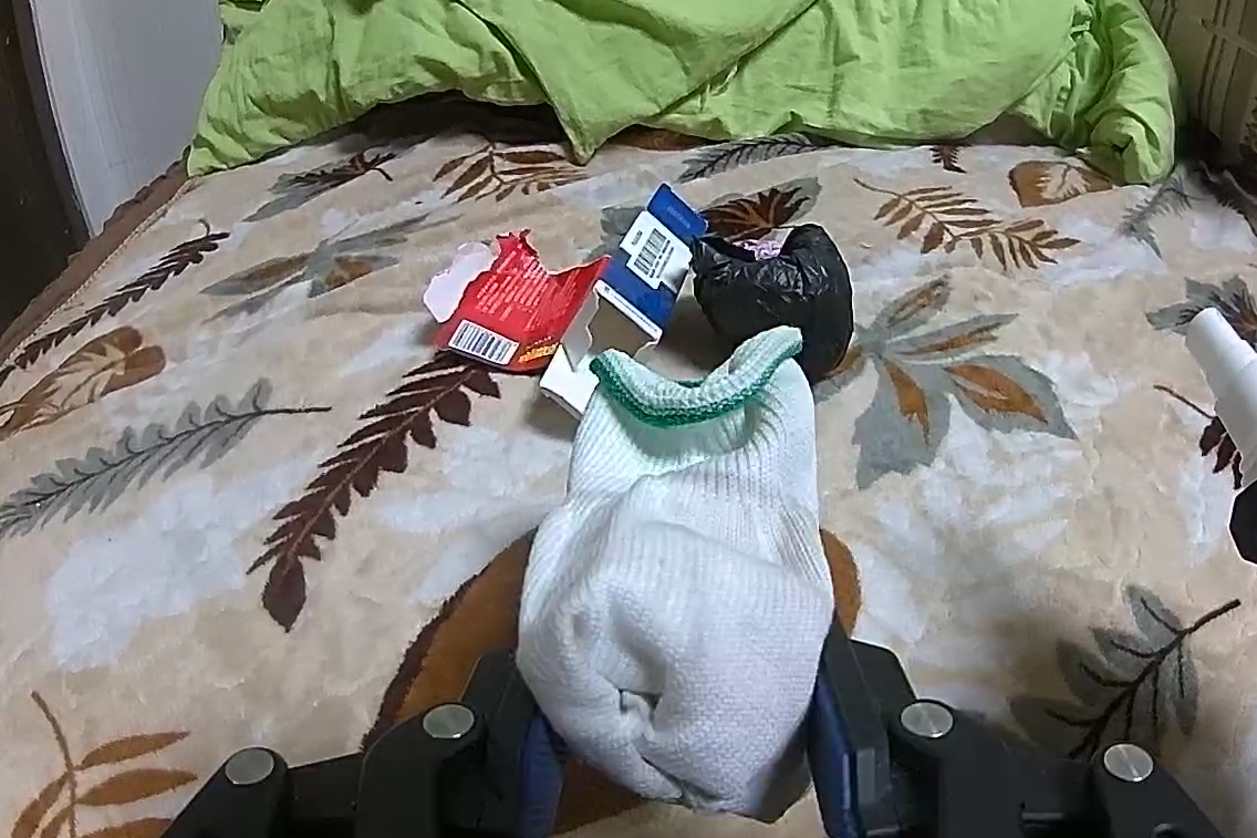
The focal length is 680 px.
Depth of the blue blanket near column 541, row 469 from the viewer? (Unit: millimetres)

blue blanket not found

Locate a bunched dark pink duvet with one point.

bunched dark pink duvet not visible

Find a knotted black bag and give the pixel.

column 780, row 292

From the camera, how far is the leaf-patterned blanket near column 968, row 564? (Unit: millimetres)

about 215 mm

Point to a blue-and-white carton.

column 636, row 287

